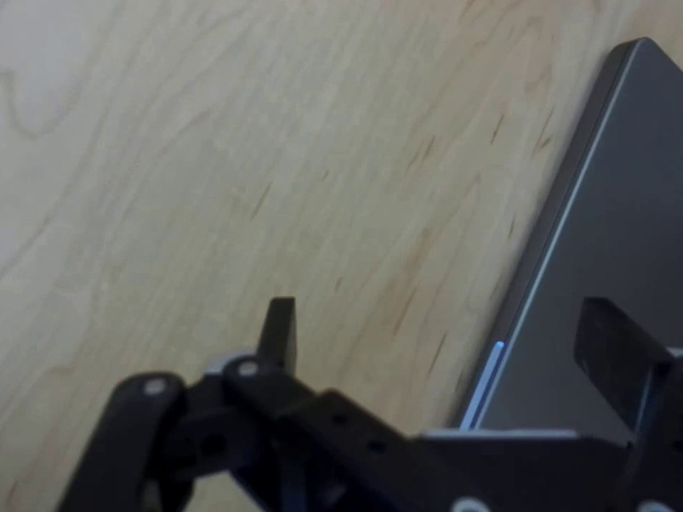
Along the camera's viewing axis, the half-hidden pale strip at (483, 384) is 23.2 centimeters out.
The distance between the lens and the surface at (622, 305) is 26.4 centimeters.
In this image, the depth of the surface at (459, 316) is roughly 22.6 centimeters.
